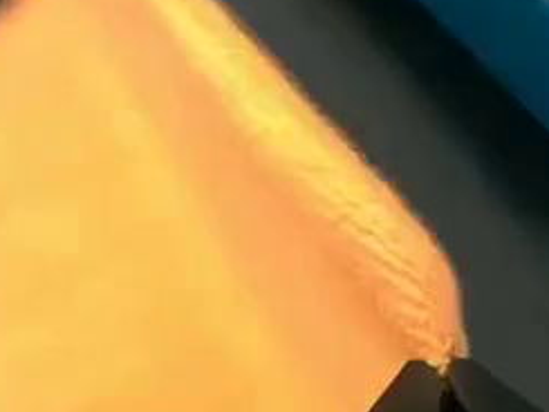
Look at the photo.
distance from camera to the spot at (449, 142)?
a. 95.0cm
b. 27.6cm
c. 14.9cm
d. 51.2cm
b
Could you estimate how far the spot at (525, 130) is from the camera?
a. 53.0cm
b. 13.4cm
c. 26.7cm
c
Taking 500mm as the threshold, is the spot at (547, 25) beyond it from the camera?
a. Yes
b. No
b
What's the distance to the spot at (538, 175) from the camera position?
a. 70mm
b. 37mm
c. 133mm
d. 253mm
d
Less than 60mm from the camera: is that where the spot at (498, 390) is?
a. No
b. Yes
a
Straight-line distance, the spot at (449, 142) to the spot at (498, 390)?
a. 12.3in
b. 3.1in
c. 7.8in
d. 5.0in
c
